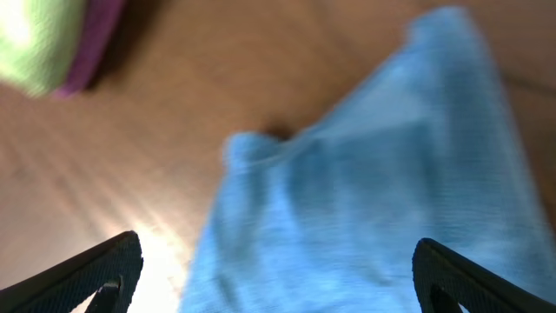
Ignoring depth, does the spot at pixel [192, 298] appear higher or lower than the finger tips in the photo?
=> lower
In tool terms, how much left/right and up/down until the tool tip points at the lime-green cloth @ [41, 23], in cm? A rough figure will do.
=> left: 13 cm, up: 7 cm
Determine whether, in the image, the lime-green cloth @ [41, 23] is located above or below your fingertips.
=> above
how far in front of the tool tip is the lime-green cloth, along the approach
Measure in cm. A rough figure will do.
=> 10 cm
